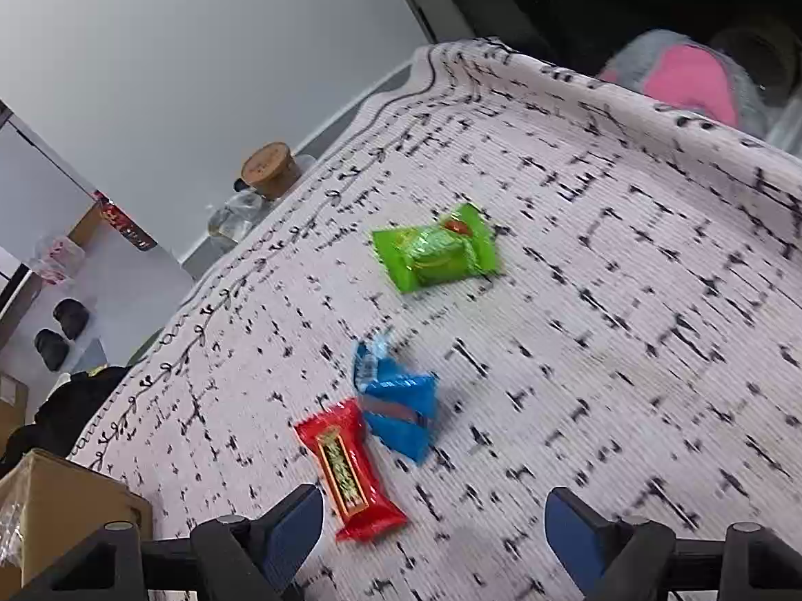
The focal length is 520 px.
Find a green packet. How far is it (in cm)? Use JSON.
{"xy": [446, 250], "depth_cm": 24.9}
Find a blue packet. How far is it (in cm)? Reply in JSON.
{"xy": [396, 399], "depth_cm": 22.0}
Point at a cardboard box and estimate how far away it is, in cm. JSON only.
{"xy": [66, 499], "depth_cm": 23.9}
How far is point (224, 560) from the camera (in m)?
0.077
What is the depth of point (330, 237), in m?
0.319
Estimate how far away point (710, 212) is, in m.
0.203
